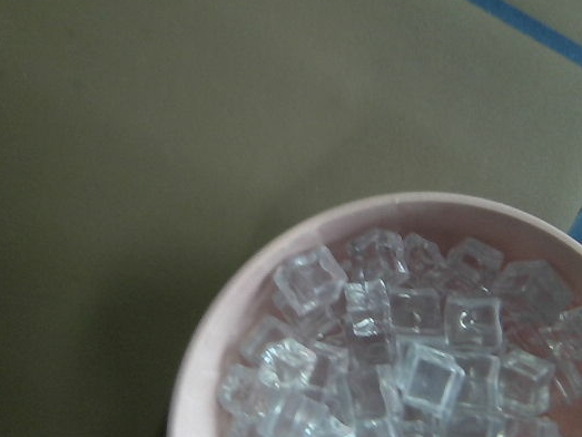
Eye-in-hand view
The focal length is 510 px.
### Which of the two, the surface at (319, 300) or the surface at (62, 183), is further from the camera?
The surface at (62, 183).

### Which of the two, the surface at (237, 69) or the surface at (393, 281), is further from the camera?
The surface at (237, 69).

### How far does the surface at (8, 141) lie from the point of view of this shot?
30.6 cm.

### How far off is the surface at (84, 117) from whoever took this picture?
30.4 cm.

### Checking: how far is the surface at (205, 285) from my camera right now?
30.0 cm.

